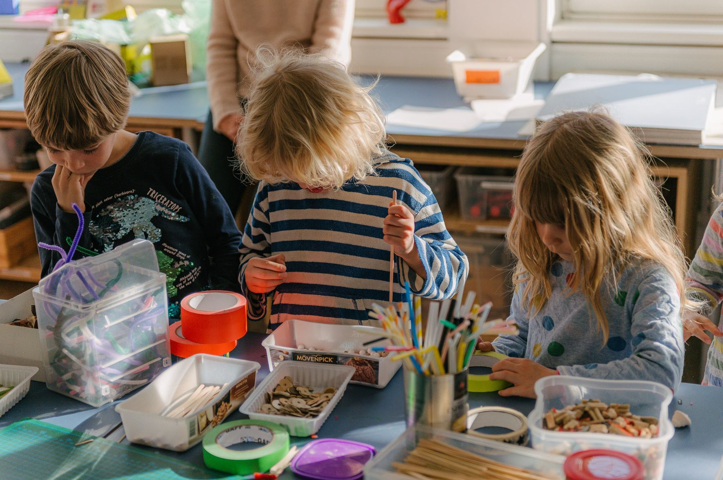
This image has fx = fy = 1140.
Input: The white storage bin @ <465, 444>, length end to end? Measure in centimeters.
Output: Approx. 20 centimetres.
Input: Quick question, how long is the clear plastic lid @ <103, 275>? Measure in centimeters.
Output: Approx. 16 centimetres.
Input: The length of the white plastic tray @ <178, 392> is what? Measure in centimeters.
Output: Approx. 18 centimetres.
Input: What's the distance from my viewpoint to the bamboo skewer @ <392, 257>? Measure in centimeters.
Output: Approx. 152 centimetres.
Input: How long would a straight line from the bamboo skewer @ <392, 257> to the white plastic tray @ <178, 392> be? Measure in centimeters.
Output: Approx. 33 centimetres.
